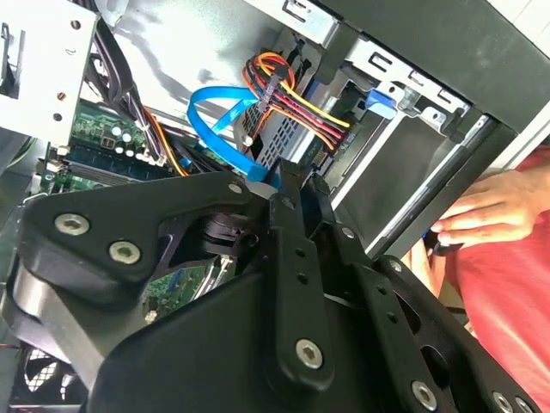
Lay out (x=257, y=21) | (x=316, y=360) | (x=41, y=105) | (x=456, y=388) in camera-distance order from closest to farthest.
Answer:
(x=316, y=360) → (x=456, y=388) → (x=41, y=105) → (x=257, y=21)

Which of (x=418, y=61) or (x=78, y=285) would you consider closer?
(x=78, y=285)

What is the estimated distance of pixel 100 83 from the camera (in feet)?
0.681

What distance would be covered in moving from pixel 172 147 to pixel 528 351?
2.141 ft

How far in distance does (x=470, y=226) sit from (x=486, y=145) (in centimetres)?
27.2

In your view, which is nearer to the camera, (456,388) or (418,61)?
(456,388)

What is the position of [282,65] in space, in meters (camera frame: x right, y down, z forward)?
(0.005, -0.073, 0.179)

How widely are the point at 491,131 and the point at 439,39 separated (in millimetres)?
72

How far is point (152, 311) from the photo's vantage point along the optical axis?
0.434 metres

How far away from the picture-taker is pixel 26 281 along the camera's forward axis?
67 millimetres

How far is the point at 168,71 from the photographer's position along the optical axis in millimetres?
300

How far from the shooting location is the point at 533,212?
43.1 cm

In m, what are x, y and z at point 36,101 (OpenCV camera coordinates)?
(-0.100, -0.043, 0.142)

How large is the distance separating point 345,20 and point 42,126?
0.453 feet

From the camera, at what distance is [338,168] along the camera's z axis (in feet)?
0.689

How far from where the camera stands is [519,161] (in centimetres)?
46.7

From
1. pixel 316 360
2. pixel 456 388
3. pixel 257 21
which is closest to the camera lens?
pixel 316 360

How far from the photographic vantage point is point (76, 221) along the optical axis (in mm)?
70

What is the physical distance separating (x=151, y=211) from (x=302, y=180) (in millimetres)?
79

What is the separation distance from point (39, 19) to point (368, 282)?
14.8cm

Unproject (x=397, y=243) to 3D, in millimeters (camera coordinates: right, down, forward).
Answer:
(85, 27, 235)

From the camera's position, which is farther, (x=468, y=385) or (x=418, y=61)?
(x=418, y=61)

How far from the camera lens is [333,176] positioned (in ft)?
0.699
